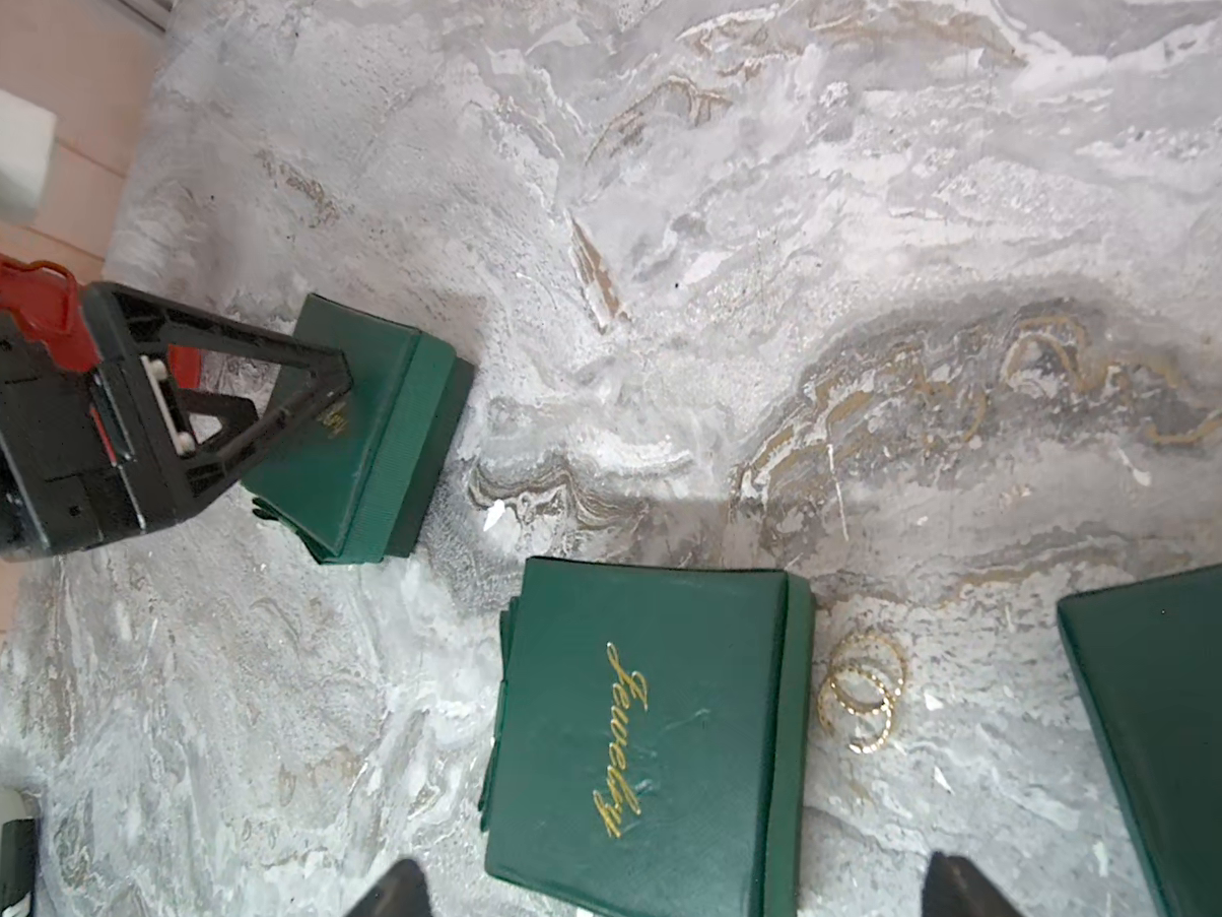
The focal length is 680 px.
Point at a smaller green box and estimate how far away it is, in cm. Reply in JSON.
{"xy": [349, 477], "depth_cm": 25.6}
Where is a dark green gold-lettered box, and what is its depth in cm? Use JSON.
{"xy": [639, 799], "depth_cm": 17.3}
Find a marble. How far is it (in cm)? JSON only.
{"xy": [985, 261], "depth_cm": 18.9}
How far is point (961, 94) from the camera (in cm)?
20.1
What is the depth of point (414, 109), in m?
0.349
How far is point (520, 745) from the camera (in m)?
0.195
